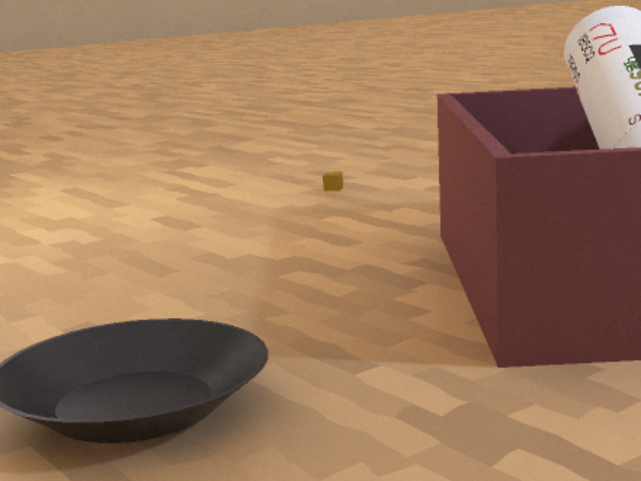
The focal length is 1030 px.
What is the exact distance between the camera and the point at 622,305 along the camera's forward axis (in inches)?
22.56

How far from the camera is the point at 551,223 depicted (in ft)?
1.841

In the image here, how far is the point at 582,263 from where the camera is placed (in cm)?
56.7

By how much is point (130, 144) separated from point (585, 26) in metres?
0.871

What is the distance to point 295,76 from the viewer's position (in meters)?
2.294

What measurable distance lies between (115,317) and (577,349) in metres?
0.313

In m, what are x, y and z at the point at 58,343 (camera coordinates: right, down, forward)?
(-0.150, 0.059, 0.597)

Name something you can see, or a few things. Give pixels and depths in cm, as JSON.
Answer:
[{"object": "plate", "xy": [128, 378], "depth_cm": 58.8}]

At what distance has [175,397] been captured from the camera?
1.828ft

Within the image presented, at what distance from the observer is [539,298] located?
572 mm

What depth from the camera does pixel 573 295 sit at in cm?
57.2

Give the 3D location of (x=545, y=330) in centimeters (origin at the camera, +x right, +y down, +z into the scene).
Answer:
(12.6, 5.0, 57.7)

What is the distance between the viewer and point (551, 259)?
0.566m

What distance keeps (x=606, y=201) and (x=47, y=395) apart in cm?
32.0
